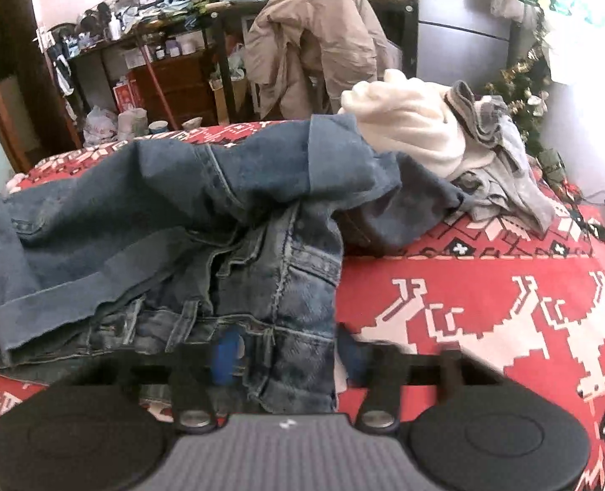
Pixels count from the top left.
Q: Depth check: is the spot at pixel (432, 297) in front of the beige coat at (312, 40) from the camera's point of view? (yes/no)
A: yes
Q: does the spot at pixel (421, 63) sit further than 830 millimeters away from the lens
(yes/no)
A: yes
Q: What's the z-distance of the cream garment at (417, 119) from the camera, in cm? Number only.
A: 27.2
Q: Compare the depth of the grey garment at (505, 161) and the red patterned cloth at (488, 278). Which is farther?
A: grey garment
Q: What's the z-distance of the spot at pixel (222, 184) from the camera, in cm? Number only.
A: 16.2
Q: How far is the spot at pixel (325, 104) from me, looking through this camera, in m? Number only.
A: 1.141
